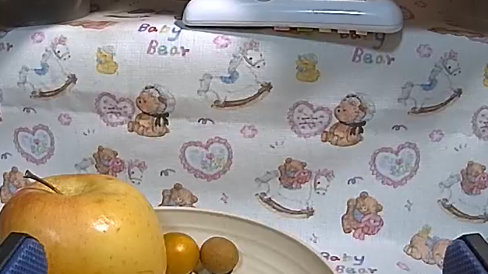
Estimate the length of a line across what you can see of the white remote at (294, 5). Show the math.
Actual size ≈ 13.6 cm
Endpoints: (189, 1), (400, 10)
Apparent size = √((400 - 189)² + (10 - 1)²) = 211 px
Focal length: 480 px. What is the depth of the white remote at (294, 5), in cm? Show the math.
Distance from the camera = focal length · actual size / apparent size = 480 · 13.6 / 211 = 30.9 cm
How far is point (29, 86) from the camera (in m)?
0.319
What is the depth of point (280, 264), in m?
0.279
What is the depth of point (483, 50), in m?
0.297
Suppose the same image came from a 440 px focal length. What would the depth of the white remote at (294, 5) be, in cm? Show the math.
Distance from the camera = focal length · actual size / apparent size = 440 · 13.6 / 211 = 28.4 cm
